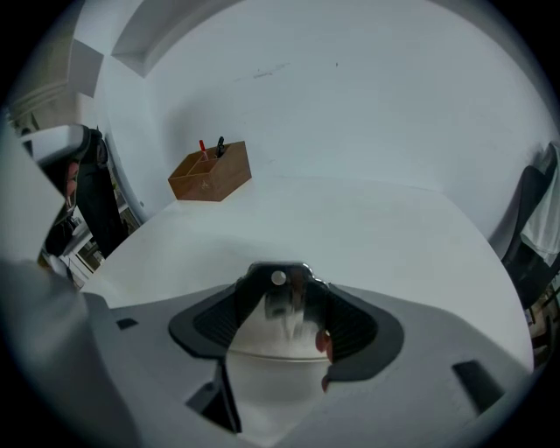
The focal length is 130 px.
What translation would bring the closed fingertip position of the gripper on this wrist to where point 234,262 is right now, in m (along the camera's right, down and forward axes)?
(-0.060, 0.008, 0.073)

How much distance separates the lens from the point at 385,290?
0.12m

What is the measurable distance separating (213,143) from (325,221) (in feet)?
1.39

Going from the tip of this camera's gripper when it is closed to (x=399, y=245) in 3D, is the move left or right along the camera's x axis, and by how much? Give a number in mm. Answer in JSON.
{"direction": "right", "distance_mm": 192}

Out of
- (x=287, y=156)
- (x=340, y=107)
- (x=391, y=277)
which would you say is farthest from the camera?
(x=287, y=156)

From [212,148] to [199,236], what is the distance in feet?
0.97

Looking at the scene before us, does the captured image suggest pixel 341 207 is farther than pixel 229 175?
No

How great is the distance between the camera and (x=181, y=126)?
355mm

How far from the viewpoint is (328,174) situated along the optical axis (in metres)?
0.34

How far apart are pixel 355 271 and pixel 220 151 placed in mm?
372

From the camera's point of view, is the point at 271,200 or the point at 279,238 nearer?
the point at 279,238

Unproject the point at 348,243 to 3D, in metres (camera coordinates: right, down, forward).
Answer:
(0.101, 0.035, 0.182)

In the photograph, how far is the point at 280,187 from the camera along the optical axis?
0.33 meters

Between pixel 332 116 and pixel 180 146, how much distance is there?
547 millimetres

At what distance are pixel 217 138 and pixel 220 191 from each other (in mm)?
205

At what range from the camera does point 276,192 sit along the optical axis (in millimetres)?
310

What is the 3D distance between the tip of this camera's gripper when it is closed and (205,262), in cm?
13.4

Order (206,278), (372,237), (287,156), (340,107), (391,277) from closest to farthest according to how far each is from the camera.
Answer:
1. (391,277)
2. (206,278)
3. (372,237)
4. (340,107)
5. (287,156)

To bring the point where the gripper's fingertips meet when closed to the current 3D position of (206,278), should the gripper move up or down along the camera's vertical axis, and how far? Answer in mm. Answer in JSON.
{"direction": "down", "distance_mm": 29}

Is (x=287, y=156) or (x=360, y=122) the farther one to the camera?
(x=287, y=156)

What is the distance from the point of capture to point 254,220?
24.5 cm

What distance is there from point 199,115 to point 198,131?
0.06 metres

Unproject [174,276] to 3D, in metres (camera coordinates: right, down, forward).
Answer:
(-0.168, 0.088, 0.167)

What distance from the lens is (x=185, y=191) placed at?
31.5 centimetres

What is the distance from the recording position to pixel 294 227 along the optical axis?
0.22 metres

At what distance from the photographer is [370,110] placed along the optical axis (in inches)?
8.20

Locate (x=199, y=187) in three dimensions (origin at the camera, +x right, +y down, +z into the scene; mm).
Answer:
(-199, -80, 290)
